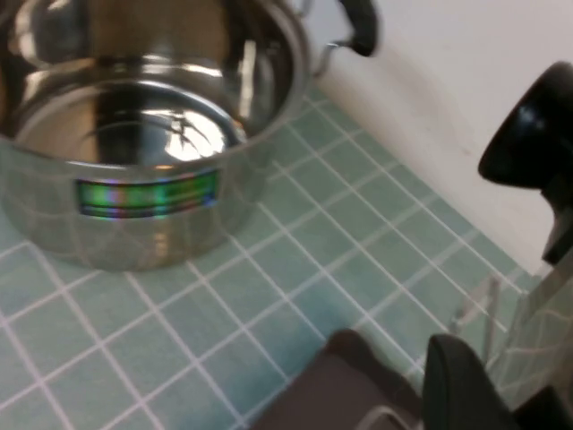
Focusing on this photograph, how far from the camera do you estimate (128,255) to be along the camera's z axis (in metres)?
0.358

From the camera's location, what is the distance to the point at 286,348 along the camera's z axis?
0.364 metres

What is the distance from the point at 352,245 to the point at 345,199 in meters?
0.047

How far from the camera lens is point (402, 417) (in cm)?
34.6

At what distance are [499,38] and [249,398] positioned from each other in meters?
0.299

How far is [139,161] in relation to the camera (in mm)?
435

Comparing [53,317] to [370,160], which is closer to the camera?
[53,317]

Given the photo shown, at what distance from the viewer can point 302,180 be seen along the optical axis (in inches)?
18.00

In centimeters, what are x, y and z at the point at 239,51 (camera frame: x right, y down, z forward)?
(-3.7, -14.3, 44.5)

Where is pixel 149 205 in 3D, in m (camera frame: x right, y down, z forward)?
(-0.077, -0.012, 0.312)

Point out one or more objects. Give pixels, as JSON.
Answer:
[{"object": "knob", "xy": [533, 144]}]

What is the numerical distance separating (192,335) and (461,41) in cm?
28.8

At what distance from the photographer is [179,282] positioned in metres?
0.379

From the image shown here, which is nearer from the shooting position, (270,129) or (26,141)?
(270,129)

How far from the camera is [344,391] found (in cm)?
35.0

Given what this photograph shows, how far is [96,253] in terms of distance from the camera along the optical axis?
1.153ft

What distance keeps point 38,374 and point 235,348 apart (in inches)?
4.69
